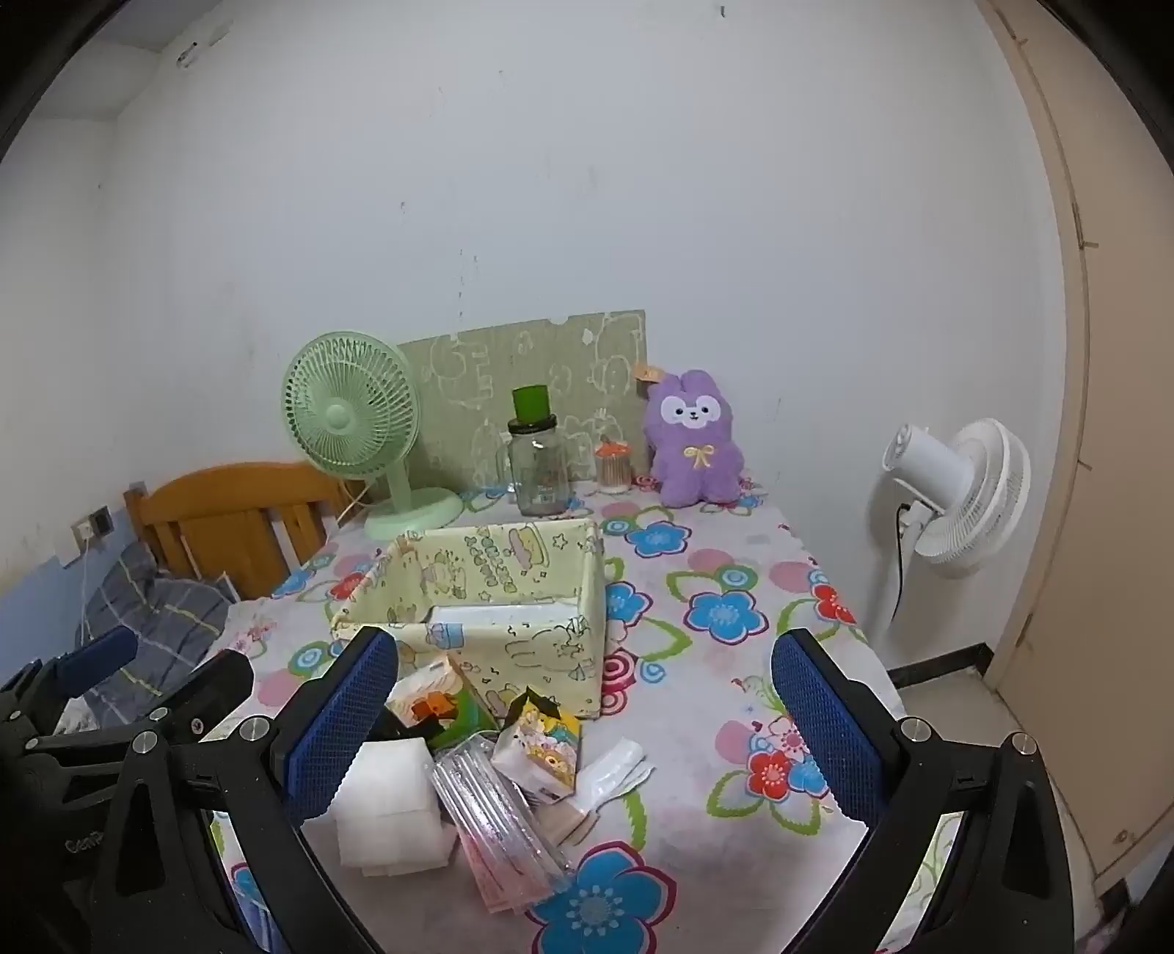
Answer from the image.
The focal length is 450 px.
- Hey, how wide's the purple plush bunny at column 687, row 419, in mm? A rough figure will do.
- About 121 mm
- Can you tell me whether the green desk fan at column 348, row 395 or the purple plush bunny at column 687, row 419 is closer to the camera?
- The green desk fan
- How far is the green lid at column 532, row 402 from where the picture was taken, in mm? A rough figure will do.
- About 625 mm
